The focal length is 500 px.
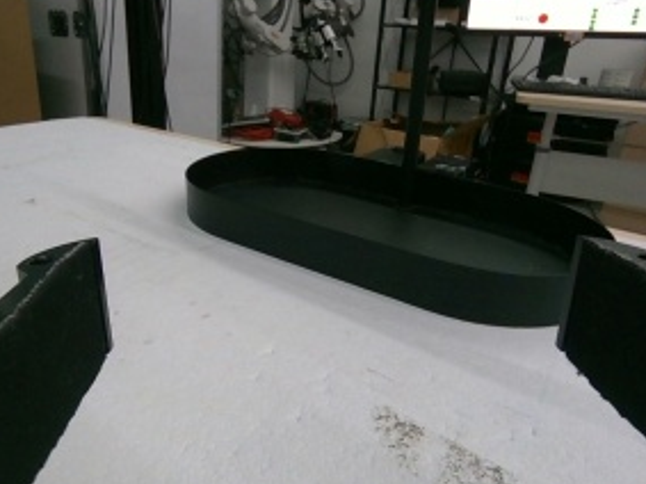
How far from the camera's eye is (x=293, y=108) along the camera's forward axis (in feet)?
11.717

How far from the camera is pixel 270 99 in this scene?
3.384 meters

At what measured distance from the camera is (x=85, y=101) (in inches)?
91.48

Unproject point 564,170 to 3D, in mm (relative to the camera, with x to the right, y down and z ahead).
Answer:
(826, -247, 1775)

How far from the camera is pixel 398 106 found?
355.3cm

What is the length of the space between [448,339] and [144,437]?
14.3 cm

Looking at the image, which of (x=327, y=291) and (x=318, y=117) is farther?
(x=318, y=117)

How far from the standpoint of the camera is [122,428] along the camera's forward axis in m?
0.170

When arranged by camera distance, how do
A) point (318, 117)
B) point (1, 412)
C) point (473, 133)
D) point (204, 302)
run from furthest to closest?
point (318, 117), point (473, 133), point (204, 302), point (1, 412)

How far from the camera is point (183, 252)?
1.004 feet

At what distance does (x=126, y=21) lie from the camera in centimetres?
141.3

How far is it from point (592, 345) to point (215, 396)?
5.56 inches

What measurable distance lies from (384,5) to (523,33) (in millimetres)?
1965

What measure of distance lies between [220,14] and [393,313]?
8.983ft

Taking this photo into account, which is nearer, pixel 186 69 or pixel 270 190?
pixel 270 190

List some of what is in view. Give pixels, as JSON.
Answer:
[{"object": "tray", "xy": [391, 234]}]

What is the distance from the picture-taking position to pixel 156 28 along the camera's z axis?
56.59 inches

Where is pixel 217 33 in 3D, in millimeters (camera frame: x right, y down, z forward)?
(-573, -1135, 2643)
